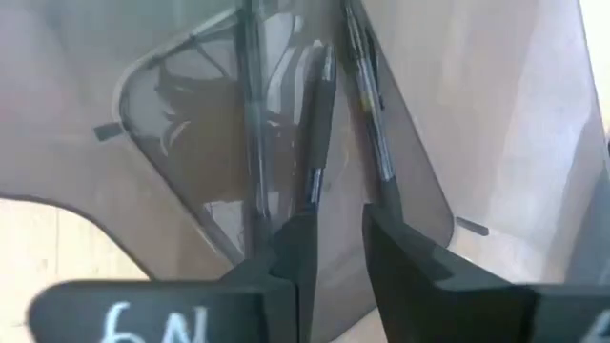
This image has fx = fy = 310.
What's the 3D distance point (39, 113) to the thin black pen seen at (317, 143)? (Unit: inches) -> ~4.5 inches
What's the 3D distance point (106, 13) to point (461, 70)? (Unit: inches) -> ~7.1 inches
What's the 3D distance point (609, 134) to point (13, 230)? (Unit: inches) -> ~14.3 inches
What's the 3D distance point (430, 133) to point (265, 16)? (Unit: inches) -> ~4.4 inches
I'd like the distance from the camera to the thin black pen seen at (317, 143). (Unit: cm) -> Looks like 15.7 centimeters.
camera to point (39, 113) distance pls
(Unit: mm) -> Around 118 millimeters.
